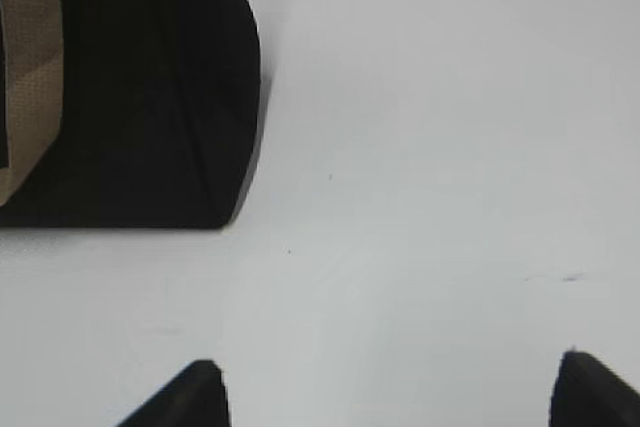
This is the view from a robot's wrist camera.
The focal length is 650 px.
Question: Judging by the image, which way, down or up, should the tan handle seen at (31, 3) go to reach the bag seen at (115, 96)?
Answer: Down

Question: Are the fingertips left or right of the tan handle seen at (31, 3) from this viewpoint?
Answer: Right

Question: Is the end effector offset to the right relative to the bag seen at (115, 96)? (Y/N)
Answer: Y

